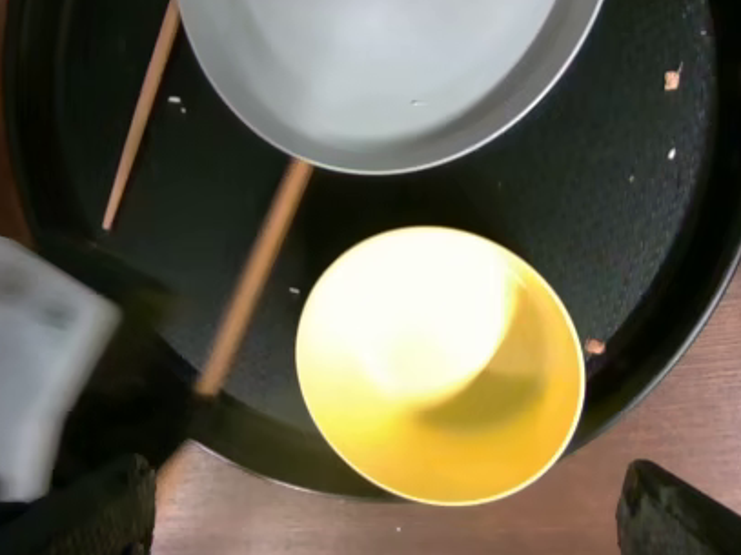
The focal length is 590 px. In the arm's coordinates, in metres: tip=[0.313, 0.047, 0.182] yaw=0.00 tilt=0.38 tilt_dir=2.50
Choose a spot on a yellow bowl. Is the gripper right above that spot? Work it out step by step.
Yellow bowl: pixel (437, 352)
Going straight down, the gripper lands at: (506, 275)
Gap right in the image ≈ -0.032 m
Gap up in the image ≈ -0.043 m
Image right, in the arm's axes = (cos(yaw), sin(yaw)) = (cos(0.00), sin(0.00)) = (1.000, 0.000)
Image up, in the arm's axes = (-sin(yaw), cos(yaw)) = (0.000, 1.000)
Move = gap right × image right + gap up × image up = -0.032 × (1.000, 0.000) + (-0.043) × (0.000, 1.000) = (-0.032, -0.043) m
Goal = tip + move = (0.313, 0.047) + (-0.032, -0.043) = (0.281, 0.004) m
Distance to move = √((-0.032)² + (-0.043)²) = 0.054 m
Lined up (within 0.02 m)? 0.054 ≥ 0.02, so no
